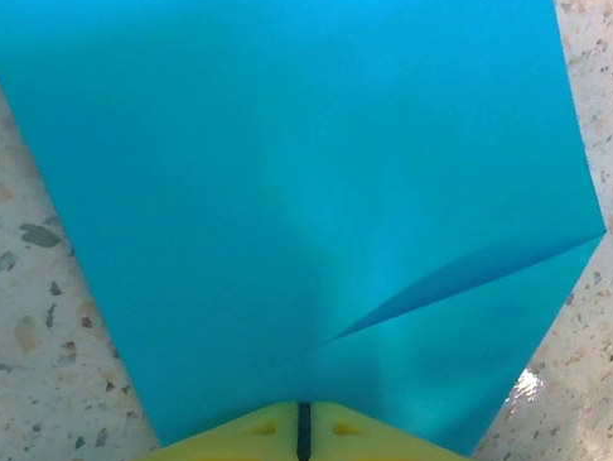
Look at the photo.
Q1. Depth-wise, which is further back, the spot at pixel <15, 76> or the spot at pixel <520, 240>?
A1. the spot at pixel <520, 240>

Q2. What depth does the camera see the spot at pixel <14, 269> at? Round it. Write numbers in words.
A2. seven centimetres

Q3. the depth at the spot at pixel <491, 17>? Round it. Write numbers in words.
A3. nine centimetres

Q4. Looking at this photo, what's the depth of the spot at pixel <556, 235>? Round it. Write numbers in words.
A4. eleven centimetres

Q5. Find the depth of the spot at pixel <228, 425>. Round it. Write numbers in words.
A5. eight centimetres

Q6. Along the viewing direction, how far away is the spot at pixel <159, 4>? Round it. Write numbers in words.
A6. seven centimetres

